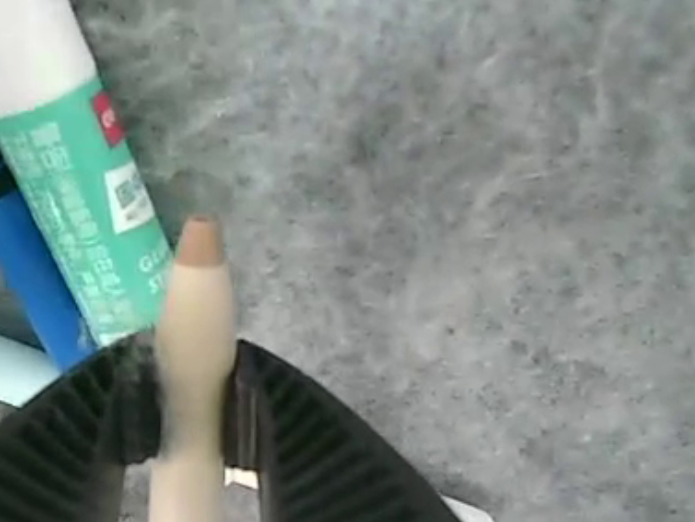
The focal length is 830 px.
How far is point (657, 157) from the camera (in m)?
0.150
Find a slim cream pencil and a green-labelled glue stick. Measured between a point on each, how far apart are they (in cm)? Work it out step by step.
Slim cream pencil: at (194, 331), depth: about 11.9 cm
Green-labelled glue stick: at (2, 11), depth: about 12.6 cm
Offset in the image plane: about 5.6 cm
Depth offset = 12.6 - 11.9 = 0.7 cm
Distance = sqrt(offset in the image plane^2 + depth offset^2) = sqrt(5.6^2 + 0.7^2) = 5.6 cm
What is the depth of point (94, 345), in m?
0.161
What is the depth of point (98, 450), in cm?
10.7
